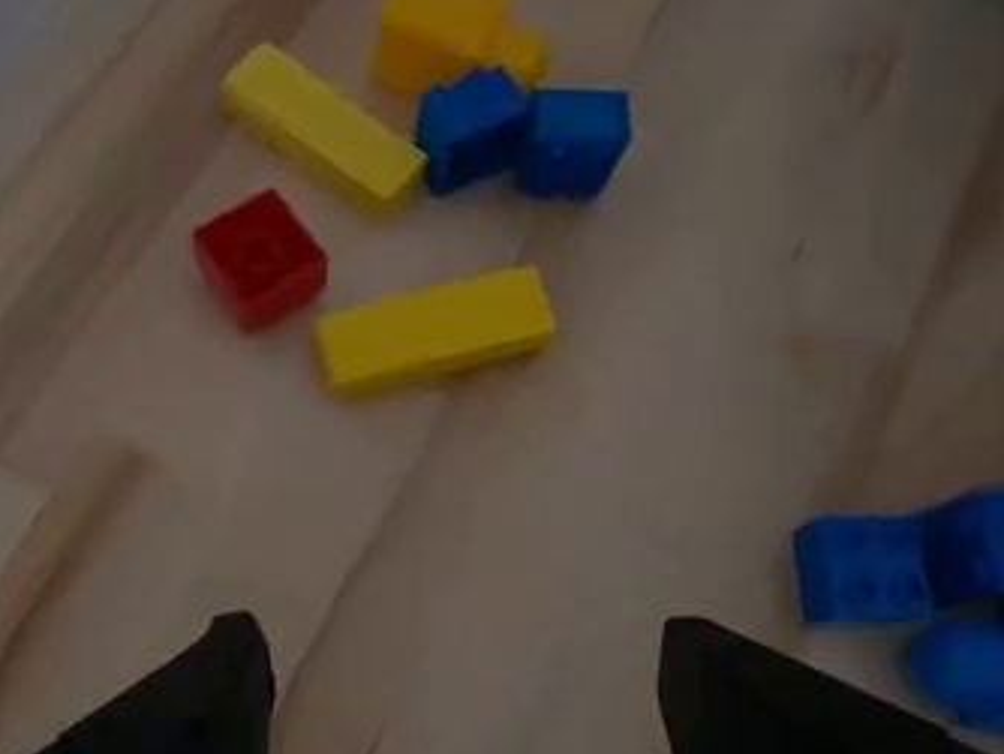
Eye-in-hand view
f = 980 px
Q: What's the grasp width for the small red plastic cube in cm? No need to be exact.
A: 3 cm.
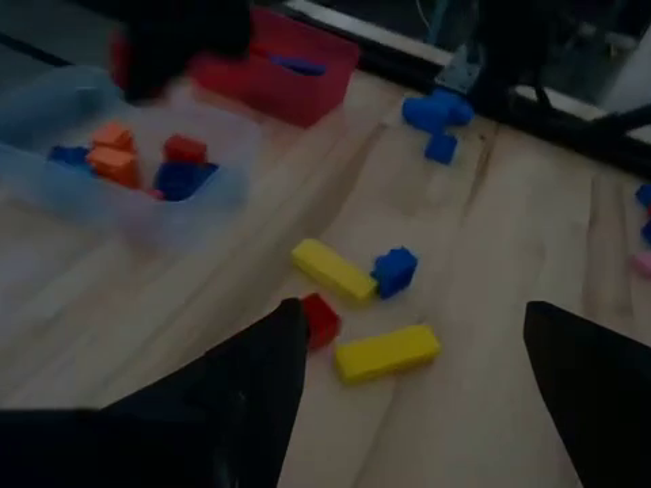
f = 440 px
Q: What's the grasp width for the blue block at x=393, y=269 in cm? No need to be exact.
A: 4 cm.
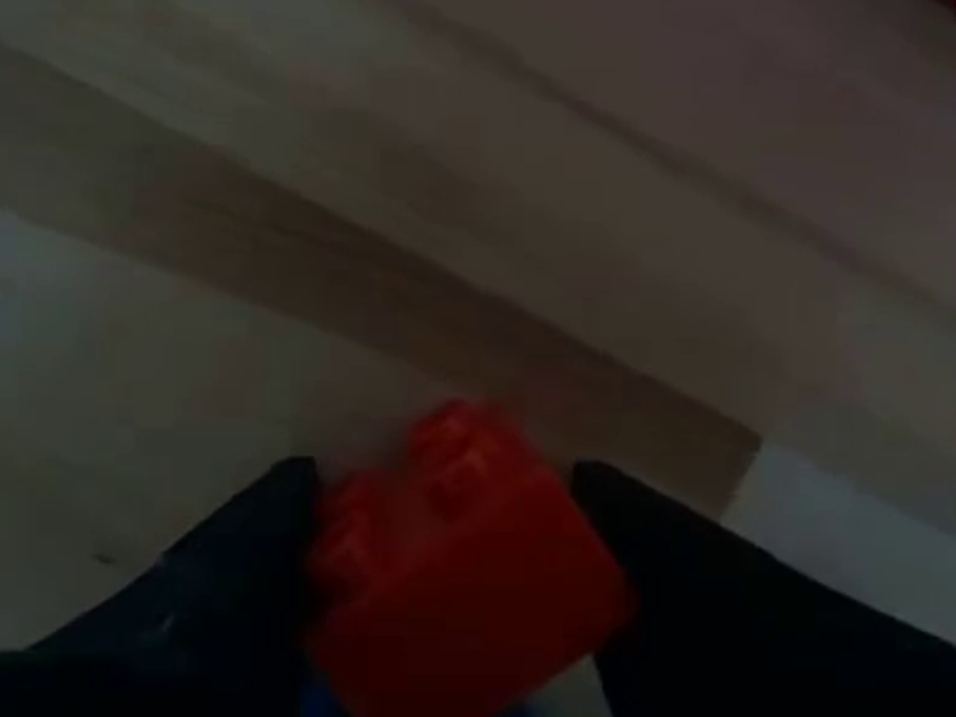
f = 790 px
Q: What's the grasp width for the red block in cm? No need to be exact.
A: 3 cm.
